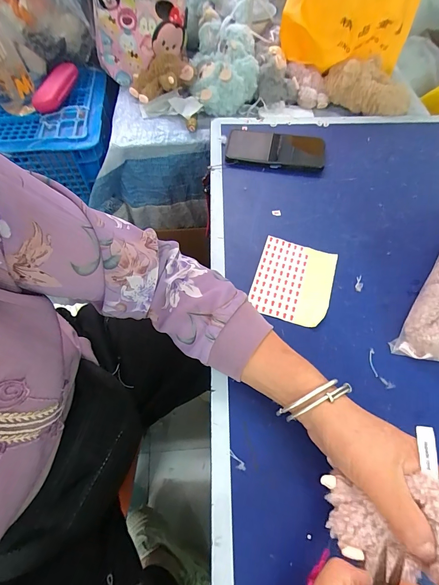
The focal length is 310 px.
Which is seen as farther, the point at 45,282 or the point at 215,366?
the point at 215,366

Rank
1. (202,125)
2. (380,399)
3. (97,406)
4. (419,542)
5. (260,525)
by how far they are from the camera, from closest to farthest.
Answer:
(419,542), (260,525), (380,399), (97,406), (202,125)

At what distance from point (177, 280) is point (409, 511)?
0.273 meters

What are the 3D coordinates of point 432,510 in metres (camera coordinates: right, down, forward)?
(0.151, 0.155, 0.219)

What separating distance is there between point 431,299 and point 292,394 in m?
0.202

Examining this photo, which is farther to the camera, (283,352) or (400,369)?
(400,369)

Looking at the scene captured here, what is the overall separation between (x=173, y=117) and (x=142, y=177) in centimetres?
13.1

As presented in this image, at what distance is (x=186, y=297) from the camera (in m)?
0.330

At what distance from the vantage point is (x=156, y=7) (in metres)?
0.549

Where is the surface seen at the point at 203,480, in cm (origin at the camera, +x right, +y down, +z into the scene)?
(-4.0, 46.5, 75.9)

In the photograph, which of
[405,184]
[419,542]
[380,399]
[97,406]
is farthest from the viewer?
[405,184]

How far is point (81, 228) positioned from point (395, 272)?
389mm

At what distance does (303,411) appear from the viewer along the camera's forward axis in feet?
0.906

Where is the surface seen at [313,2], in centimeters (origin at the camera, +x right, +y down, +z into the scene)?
(16.9, -52.3, 55.3)

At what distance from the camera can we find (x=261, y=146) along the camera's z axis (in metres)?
0.541

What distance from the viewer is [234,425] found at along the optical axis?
32.1cm

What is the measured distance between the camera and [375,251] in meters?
0.433

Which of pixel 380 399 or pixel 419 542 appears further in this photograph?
pixel 380 399

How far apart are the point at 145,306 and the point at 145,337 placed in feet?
0.530

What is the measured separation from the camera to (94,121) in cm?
60.0

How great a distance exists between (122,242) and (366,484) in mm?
291

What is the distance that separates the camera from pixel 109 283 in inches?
11.45

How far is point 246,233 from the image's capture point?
1.482 ft
